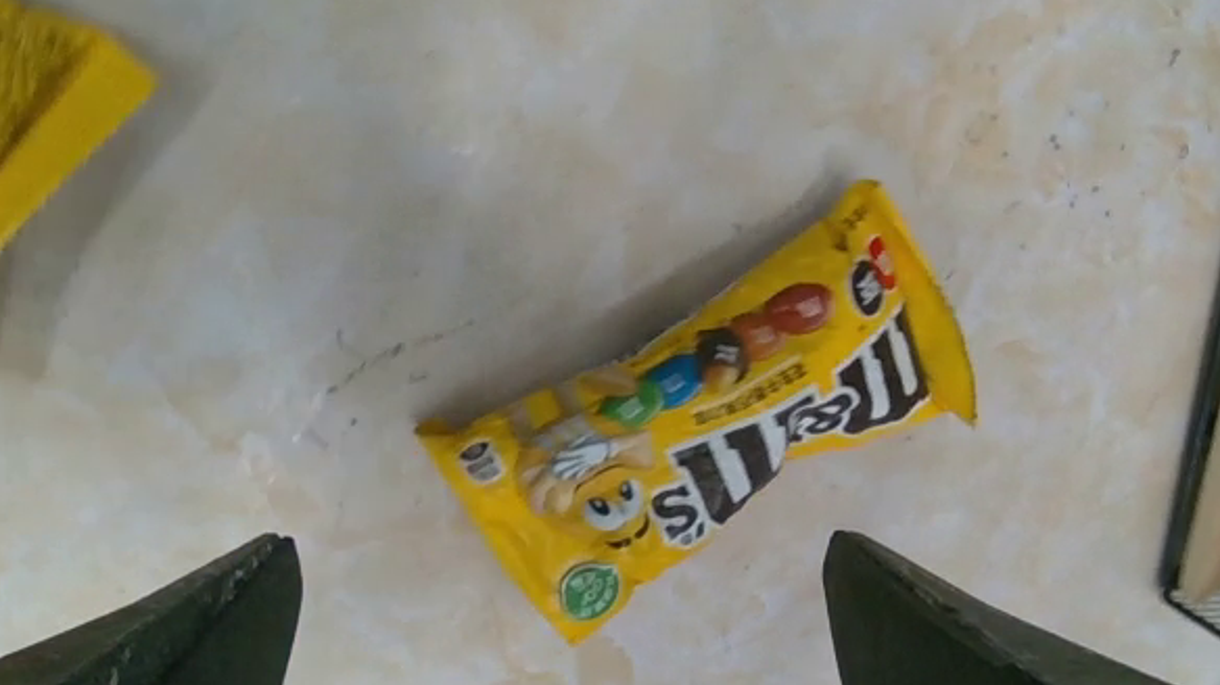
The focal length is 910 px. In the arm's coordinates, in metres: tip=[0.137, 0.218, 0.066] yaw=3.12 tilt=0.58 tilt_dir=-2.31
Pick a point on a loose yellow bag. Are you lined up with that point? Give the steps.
Loose yellow bag: at (702, 408)
Spot straight below the gripper: (477, 436)
Offset right in the image: about 0.045 m
Offset up in the image: about 0.005 m
Image right, in the arm's axes = (cos(yaw), sin(yaw)) = (cos(3.12), sin(3.12)) = (-1.000, 0.022)
Image up, in the arm's axes = (-sin(yaw), cos(yaw)) = (-0.022, -1.000)
Move = offset right * image right + offset up * image up = 0.045 * (-1.000, 0.022) + 0.005 * (-0.022, -1.000) = (-0.045, -0.004) m
Goal = tip + move = (0.137, 0.218) + (-0.045, -0.004) = (0.092, 0.214) m
Length of the move = sqrt((-0.045)^2 + (-0.004)^2) = 0.045 m
Lined up (within 0.02 m)? 0.045 >= 0.02, so no
